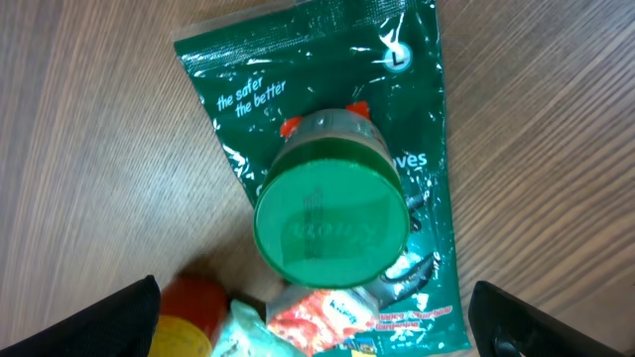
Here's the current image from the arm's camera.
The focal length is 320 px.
<question>From the camera's perspective, should a hand pushing the flat green pouch near <417, 109> sideways away from the gripper start on its left or right side?</question>
<answer>left</answer>
<question>Would the green-lidded jar near <330, 218> have a bigger row number than the flat green pouch near <417, 109> in an image array where row 0 is the top?</question>
<answer>yes</answer>
<question>Moving straight at a fixed speed, which of the pink-red packet near <337, 319> or the green-lidded jar near <330, 218> would take the camera more seconds to touch?</question>
<answer>the pink-red packet</answer>
<question>Adding atmospheric haze in post, where far objects fade toward gray, which of the green-lidded jar near <330, 218> or the pink-red packet near <337, 319> would fade more toward gray?</question>
<answer>the pink-red packet</answer>
<question>If the items were numbered upward starting from the bottom of the picture, which of the flat green pouch near <417, 109> or the pink-red packet near <337, 319> gets the smaller number?</question>
<answer>the pink-red packet</answer>
